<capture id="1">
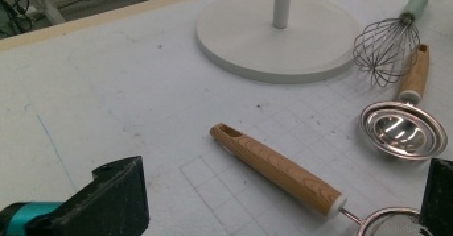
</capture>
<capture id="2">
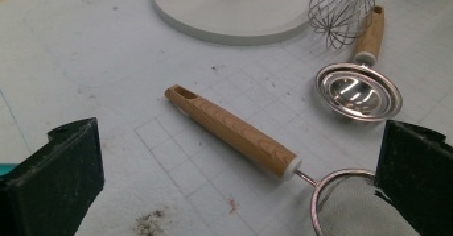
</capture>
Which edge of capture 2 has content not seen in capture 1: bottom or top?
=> Bottom.
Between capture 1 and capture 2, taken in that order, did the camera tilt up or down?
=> Down.
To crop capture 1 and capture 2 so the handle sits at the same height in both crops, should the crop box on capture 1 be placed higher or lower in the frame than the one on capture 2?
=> Lower.
